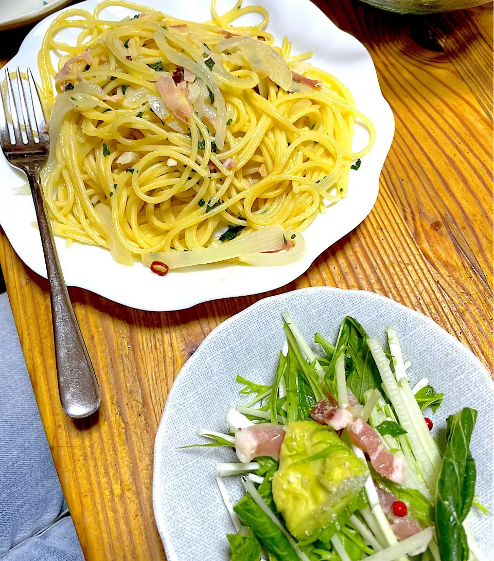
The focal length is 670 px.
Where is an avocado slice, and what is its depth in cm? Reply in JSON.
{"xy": [315, 477], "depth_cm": 28.3}
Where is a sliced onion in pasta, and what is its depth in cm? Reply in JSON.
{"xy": [223, 249], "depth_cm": 36.3}
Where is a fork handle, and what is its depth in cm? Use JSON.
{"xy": [65, 326], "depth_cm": 33.6}
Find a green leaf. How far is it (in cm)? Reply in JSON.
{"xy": [354, 360], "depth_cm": 33.0}
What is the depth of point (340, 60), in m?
0.412
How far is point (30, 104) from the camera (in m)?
0.381
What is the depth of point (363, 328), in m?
0.337
